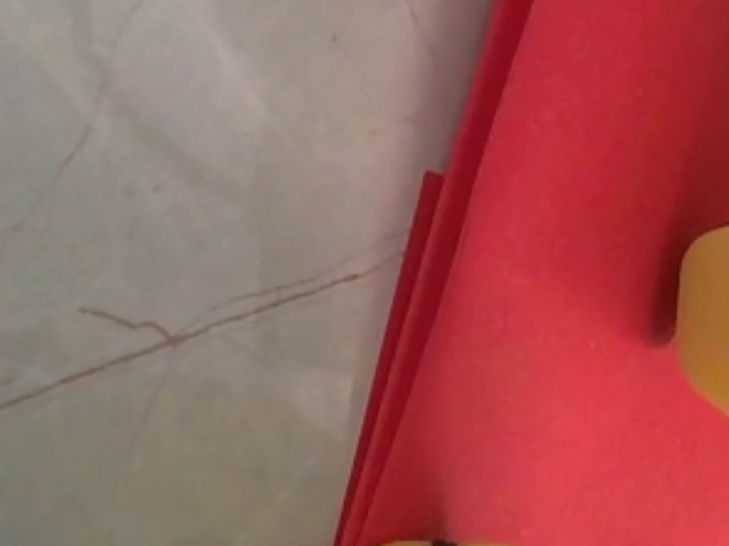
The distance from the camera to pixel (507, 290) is 9.3 cm.
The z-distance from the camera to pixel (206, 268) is 8.0 cm.
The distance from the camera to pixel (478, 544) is 8.9 cm.
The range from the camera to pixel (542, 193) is 9.3 cm.
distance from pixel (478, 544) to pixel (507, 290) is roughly 2.4 cm
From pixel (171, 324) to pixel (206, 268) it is 0.5 cm.
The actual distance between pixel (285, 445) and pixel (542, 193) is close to 3.4 cm.
